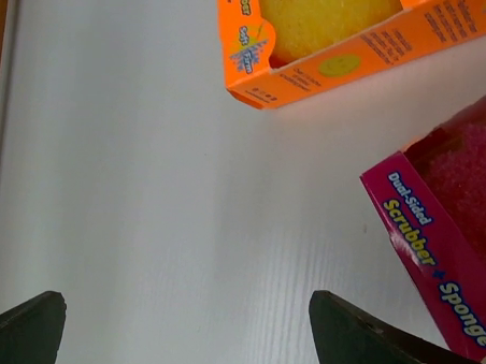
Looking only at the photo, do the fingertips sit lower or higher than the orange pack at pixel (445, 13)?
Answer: Lower
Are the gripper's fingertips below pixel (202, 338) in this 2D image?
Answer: No
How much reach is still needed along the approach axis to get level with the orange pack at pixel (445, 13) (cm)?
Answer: Approx. 9 cm
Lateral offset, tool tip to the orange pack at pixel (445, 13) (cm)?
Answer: Right 10 cm
